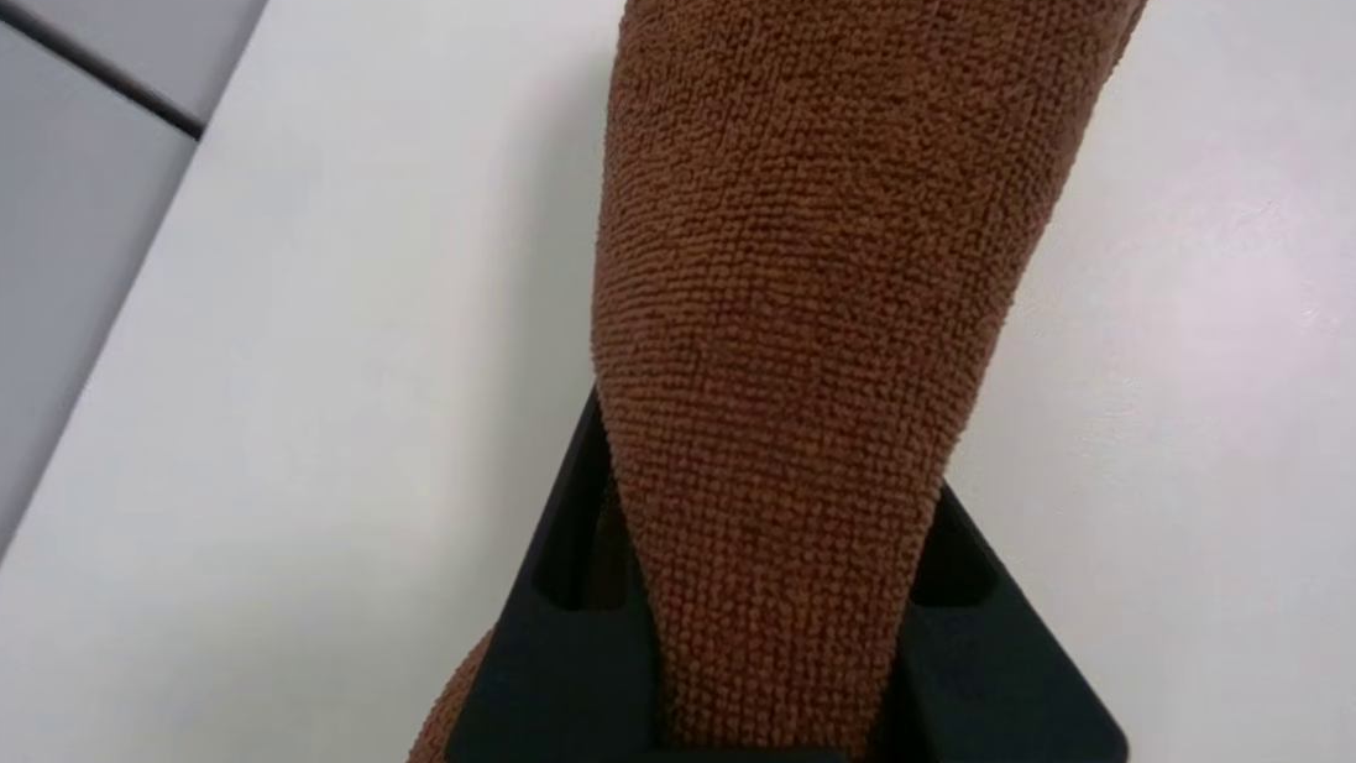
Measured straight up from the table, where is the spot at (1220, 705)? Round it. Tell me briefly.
Relative to the table, the height of the spot at (1220, 705) is 0 inches.
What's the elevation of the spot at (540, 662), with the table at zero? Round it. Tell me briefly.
Measured up from the table, the spot at (540, 662) is at 3 inches.
